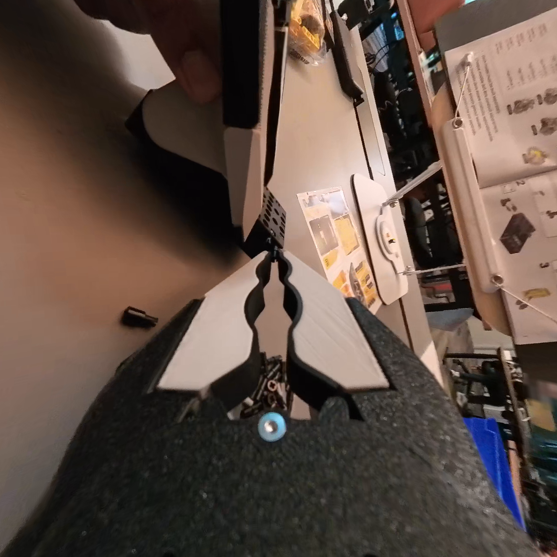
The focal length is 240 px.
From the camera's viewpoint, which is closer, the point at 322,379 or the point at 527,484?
the point at 322,379

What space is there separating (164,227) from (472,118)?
373mm

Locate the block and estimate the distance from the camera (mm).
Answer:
(270, 223), 159 mm

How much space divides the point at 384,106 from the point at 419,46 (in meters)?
0.498

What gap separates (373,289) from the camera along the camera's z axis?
0.367m

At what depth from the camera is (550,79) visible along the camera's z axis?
0.262m

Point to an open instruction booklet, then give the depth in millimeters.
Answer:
(517,177), 270 millimeters

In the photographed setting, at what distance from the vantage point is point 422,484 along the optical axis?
0.044m

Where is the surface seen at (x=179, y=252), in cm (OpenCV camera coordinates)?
(-6.2, -1.7, 15.0)

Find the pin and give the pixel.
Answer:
[273, 254]

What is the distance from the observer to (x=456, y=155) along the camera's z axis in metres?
0.283

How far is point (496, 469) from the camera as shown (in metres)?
0.258

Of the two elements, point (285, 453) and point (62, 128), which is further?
point (62, 128)

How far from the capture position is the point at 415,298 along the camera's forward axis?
1.760 ft

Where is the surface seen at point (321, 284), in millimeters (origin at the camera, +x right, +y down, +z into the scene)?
(19, 2, 104)

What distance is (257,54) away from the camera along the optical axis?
8.1cm

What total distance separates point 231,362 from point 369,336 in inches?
1.79

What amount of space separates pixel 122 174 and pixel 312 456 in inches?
6.21

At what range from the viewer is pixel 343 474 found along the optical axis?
4.6 centimetres

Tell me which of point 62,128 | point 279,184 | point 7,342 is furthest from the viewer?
point 279,184
